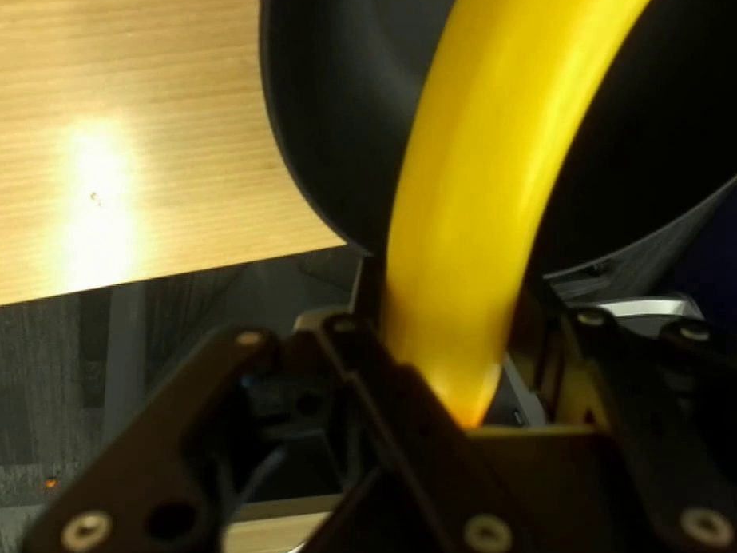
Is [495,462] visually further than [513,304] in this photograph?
No

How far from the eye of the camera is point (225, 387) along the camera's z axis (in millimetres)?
103

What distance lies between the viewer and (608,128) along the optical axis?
0.220 m

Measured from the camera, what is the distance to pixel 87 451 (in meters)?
1.396

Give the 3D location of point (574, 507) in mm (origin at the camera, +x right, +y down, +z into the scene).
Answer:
(28, 31, 80)

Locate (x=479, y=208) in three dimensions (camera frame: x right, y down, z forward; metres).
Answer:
(0.024, -0.014, 0.125)

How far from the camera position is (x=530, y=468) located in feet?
0.285

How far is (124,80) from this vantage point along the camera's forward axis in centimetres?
20.5

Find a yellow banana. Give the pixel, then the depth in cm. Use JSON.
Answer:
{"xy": [508, 133], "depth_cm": 11.8}

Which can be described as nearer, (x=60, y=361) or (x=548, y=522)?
(x=548, y=522)

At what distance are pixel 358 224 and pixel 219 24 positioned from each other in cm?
8.7

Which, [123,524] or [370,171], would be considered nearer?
[123,524]

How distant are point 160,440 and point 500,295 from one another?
80 millimetres

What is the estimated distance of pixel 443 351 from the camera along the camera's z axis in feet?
0.453

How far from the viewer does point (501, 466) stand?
0.087 metres

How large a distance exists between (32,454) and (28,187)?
4.574 ft

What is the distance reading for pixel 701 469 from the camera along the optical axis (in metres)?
0.076

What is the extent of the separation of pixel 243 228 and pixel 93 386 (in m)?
1.166
